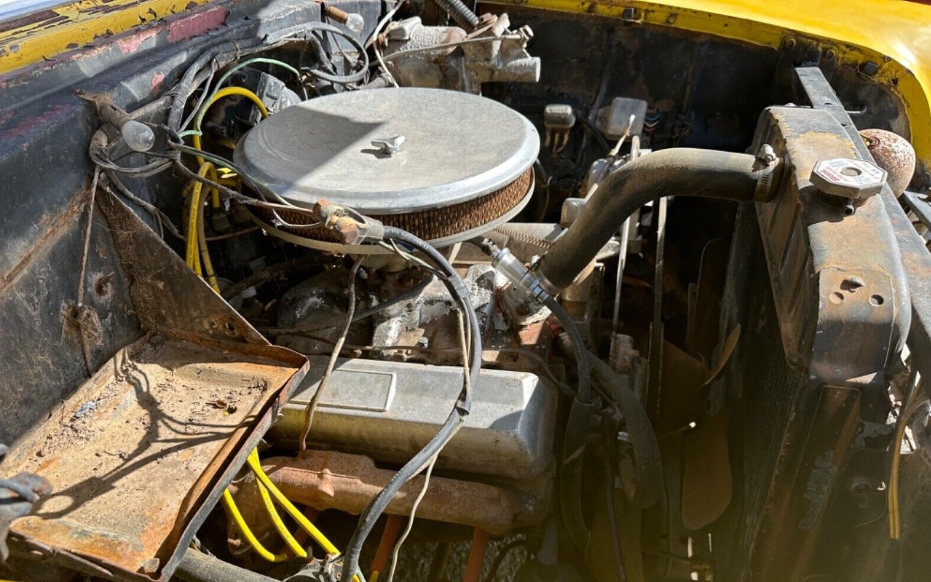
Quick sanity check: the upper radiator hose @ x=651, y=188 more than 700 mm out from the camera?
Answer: yes
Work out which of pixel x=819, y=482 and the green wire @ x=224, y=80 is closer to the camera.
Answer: pixel x=819, y=482
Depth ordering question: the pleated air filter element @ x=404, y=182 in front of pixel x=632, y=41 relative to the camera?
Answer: yes
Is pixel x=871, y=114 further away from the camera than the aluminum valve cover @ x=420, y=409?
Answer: yes
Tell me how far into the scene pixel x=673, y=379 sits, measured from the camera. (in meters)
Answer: 1.255 m
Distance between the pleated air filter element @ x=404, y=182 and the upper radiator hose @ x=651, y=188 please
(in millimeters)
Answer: 283 mm
